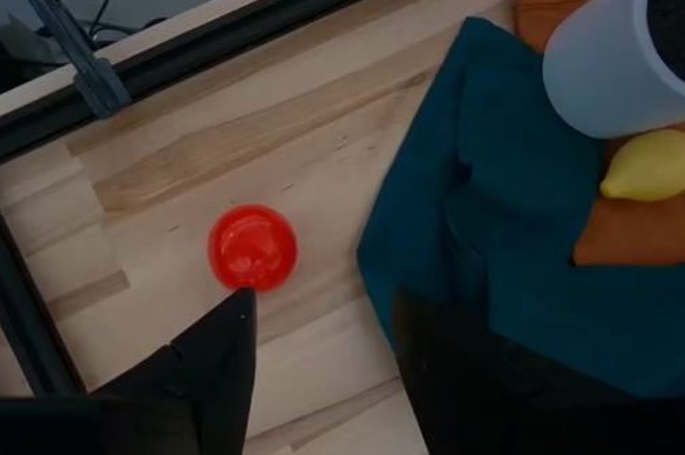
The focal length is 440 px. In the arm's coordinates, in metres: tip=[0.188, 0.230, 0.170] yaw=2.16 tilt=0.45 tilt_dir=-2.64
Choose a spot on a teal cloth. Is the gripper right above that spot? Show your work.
Teal cloth: at (490, 190)
Spot straight below the gripper: (290, 291)
Offset right in the image ≈ 0.127 m
Offset up in the image ≈ 0.064 m
Image right, in the arm's axes = (cos(yaw), sin(yaw)) = (cos(2.16), sin(2.16)) = (-0.556, 0.831)
Image up, in the arm's axes = (-sin(yaw), cos(yaw)) = (-0.831, -0.556)
Move = offset right · image right + offset up · image up = 0.127 · (-0.556, 0.831) + 0.064 · (-0.831, -0.556) = (-0.124, 0.070) m
Target = tip + move = (0.188, 0.230) + (-0.124, 0.070) = (0.064, 0.300) m
Length of the move = √((-0.124)² + 0.070²) = 0.142 m
Lined up (within 0.02 m)? 0.142 ≥ 0.02, so no
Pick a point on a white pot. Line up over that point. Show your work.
White pot: at (620, 96)
Spot straight below the gripper: (290, 291)
Offset right in the image ≈ 0.192 m
Offset up in the image ≈ 0.115 m
Image right, in the arm's axes = (cos(yaw), sin(yaw)) = (cos(2.16), sin(2.16)) = (-0.556, 0.831)
Image up, in the arm's axes = (-sin(yaw), cos(yaw)) = (-0.831, -0.556)
Move = offset right · image right + offset up · image up = 0.192 · (-0.556, 0.831) + 0.115 · (-0.831, -0.556) = (-0.202, 0.096) m
Target = tip + move = (0.188, 0.230) + (-0.202, 0.096) = (-0.014, 0.326) m
Length of the move = √((-0.202)² + 0.096²) = 0.224 m
Lined up already (within 0.02 m)? 0.224 ≥ 0.02, so no
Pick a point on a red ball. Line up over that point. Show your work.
Red ball: at (253, 244)
Spot straight below the gripper: (290, 291)
Offset right in the image ≈ -0.024 m
Offset up in the image ≈ 0.028 m
Image right, in the arm's axes = (cos(yaw), sin(yaw)) = (cos(2.16), sin(2.16)) = (-0.556, 0.831)
Image up, in the arm's axes = (-sin(yaw), cos(yaw)) = (-0.831, -0.556)
Move = offset right · image right + offset up · image up = -0.024 · (-0.556, 0.831) + 0.028 · (-0.831, -0.556) = (-0.010, -0.036) m
Target = tip + move = (0.188, 0.230) + (-0.010, -0.036) = (0.178, 0.194) m
Length of the move = √((-0.010)² + (-0.036)²) = 0.037 m
Lined up already (within 0.02 m)? 0.037 ≥ 0.02, so no
